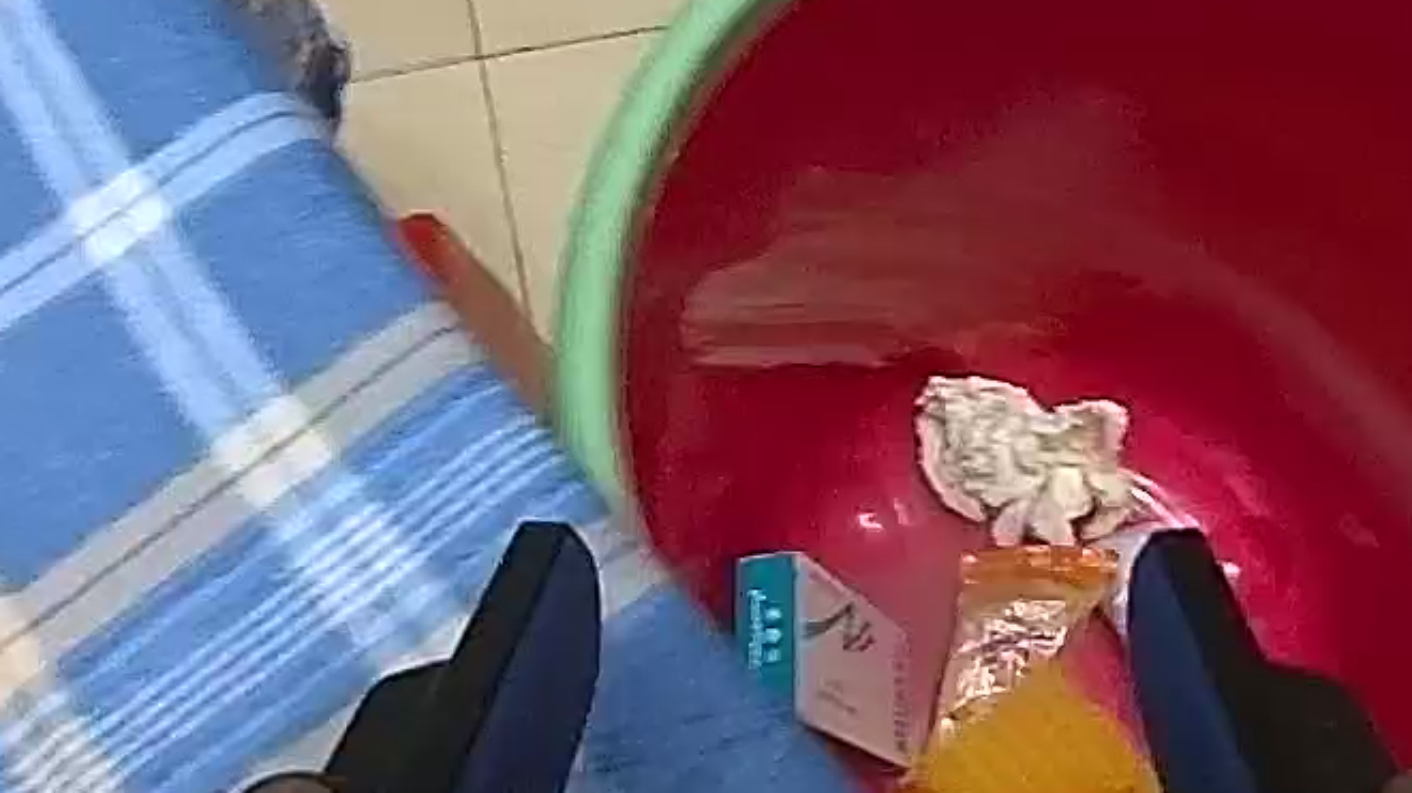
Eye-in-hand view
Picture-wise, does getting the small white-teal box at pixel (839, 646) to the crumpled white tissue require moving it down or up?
up
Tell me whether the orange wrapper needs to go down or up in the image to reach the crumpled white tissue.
up
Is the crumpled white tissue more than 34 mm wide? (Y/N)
Y
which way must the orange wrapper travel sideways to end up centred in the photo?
left
